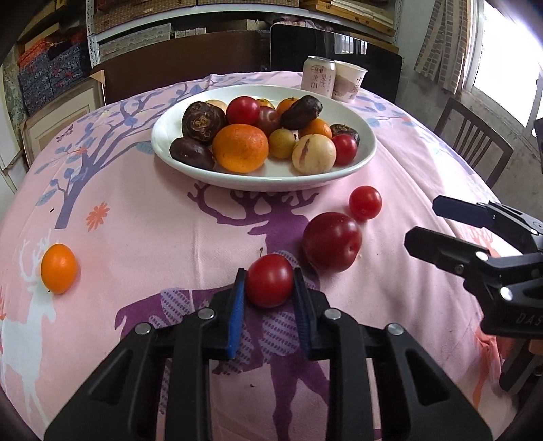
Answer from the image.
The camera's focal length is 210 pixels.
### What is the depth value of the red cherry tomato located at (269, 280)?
Its depth is about 105 mm.

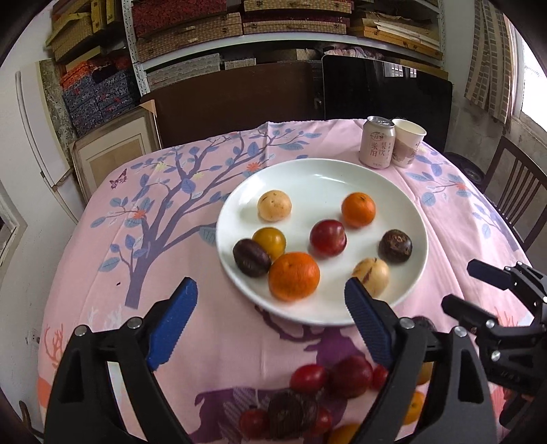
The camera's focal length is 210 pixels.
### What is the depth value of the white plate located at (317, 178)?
Its depth is about 321 mm.

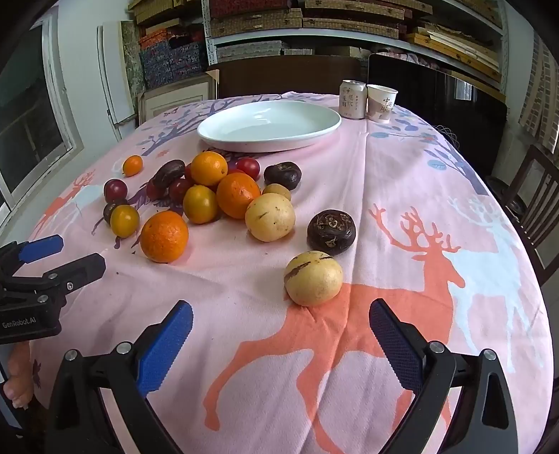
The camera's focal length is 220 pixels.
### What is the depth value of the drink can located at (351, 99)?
Its depth is about 412 mm.

